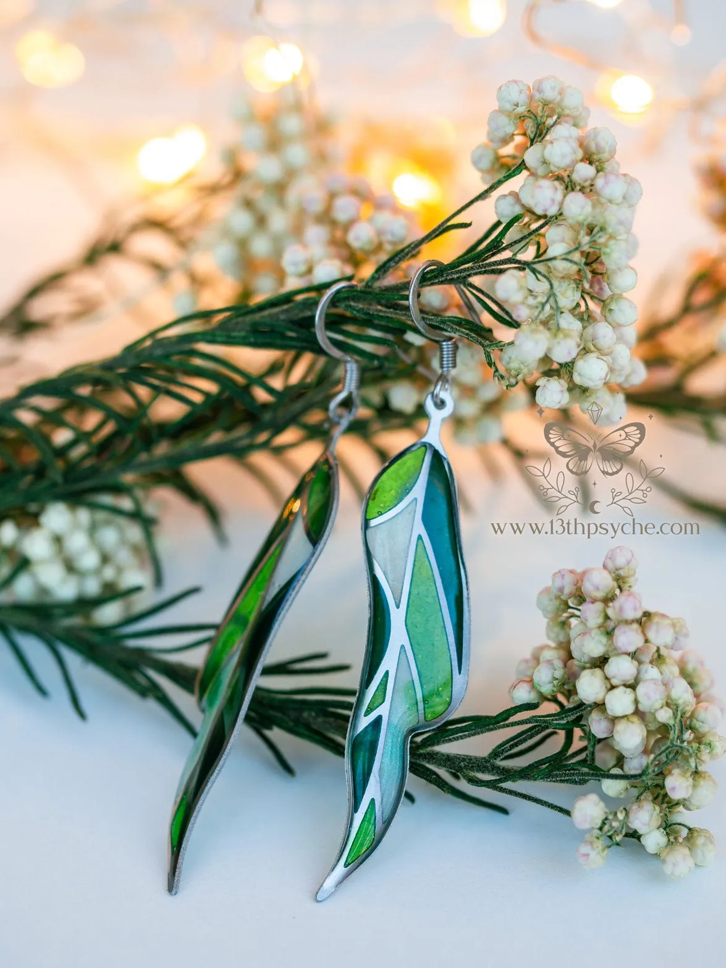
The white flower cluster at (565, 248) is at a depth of 0.149 m.
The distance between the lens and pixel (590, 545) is 0.216 m.
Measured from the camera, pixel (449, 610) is 0.157 m away.
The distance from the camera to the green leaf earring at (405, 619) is 0.157 m.
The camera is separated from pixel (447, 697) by 0.156 m.
